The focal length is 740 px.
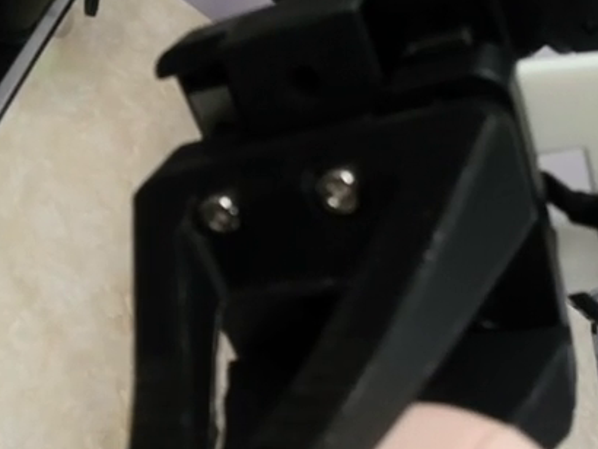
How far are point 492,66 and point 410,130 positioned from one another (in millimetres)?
17

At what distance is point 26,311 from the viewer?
386 mm

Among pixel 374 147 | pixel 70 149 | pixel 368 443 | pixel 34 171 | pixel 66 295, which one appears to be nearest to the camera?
pixel 368 443

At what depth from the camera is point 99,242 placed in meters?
0.445

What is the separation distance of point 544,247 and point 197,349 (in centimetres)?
5.8

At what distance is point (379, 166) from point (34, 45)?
0.441m

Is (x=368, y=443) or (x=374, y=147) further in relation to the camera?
(x=374, y=147)

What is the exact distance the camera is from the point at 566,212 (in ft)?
0.454

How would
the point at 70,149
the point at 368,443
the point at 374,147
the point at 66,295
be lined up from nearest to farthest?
the point at 368,443 → the point at 374,147 → the point at 66,295 → the point at 70,149

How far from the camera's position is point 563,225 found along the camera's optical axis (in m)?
0.144

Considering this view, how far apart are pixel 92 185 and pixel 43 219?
4.9 cm

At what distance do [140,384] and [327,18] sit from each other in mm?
63

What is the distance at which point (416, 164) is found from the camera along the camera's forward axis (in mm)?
104

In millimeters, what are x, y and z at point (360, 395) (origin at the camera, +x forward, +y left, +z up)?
(83, -7, -19)

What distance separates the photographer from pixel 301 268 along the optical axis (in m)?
0.115

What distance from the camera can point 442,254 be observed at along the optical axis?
0.094m

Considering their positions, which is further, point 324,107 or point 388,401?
point 324,107

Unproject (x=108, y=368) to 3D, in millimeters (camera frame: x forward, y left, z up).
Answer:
(405, 107, -81)

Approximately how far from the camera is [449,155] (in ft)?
0.335

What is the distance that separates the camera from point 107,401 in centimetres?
39.4

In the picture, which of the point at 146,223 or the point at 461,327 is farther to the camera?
the point at 146,223

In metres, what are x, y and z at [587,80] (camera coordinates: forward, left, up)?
(0.129, -0.052, 0.026)

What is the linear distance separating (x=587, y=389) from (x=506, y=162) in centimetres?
78.6
